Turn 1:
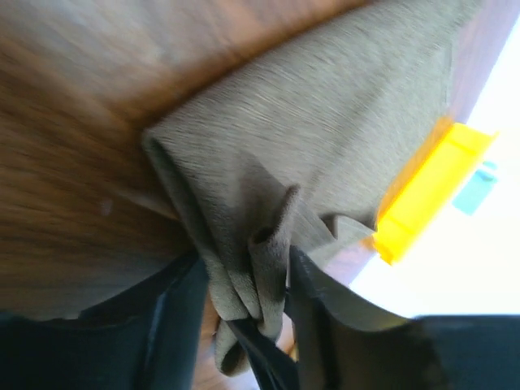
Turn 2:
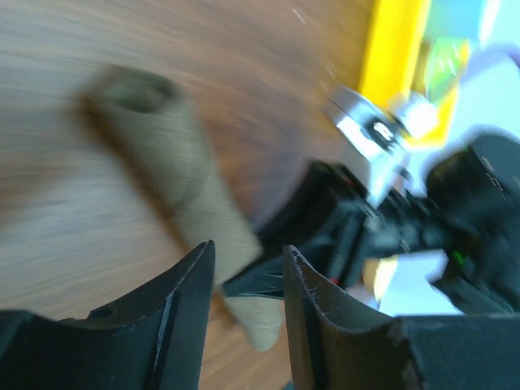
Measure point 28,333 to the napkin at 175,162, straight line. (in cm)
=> ~17.0 cm
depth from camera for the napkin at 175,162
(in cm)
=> The depth is 19.8 cm.
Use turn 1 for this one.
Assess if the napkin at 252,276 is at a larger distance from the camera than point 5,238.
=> Yes
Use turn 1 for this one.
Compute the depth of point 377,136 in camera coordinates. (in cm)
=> The depth is 23.5 cm.
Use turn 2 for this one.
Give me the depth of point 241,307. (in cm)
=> I'd estimate 28.5 cm.
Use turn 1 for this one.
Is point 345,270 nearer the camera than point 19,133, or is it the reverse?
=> Pretty sure it's point 19,133.
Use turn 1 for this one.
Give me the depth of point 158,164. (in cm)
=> Around 9.6 cm.
